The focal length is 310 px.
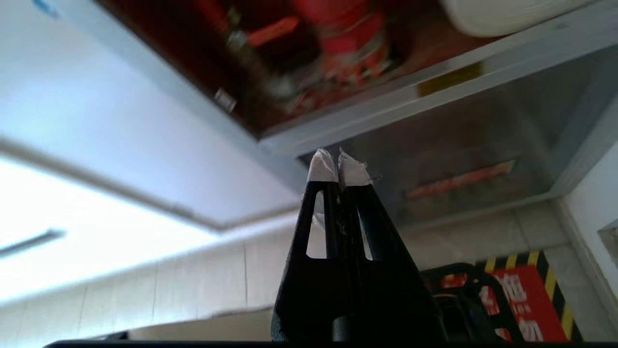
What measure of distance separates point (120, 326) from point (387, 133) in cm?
205.4

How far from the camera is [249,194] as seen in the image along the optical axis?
115.3 cm

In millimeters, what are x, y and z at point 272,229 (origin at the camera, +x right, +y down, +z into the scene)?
(-168, 240, 1428)

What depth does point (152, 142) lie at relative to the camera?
0.81 metres

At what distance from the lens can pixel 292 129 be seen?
50.9 centimetres

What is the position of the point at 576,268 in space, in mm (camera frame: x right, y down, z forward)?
(863, 297, 1000)

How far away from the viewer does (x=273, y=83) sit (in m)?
0.50

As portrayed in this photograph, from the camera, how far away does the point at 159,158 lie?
0.88m

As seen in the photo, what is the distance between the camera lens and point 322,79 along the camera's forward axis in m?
0.51

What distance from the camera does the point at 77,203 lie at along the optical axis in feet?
3.28

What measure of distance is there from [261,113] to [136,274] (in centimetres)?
180.3

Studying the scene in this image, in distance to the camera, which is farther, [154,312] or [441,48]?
[154,312]

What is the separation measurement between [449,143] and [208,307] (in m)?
1.49

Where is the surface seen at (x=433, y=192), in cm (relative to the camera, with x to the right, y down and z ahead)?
(32.3, 4.2, 81.4)

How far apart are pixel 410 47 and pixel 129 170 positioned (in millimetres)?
830

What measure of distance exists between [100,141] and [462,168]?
872 mm

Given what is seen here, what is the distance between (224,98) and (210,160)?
510 millimetres

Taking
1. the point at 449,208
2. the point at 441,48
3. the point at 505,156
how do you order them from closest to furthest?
the point at 441,48 → the point at 505,156 → the point at 449,208

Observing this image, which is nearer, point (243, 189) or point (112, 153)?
point (112, 153)

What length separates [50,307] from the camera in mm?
2146

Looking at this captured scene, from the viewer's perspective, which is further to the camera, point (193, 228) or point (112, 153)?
point (193, 228)

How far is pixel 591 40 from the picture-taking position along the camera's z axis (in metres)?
0.40

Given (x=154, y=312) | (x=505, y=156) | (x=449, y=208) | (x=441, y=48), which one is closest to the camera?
(x=441, y=48)
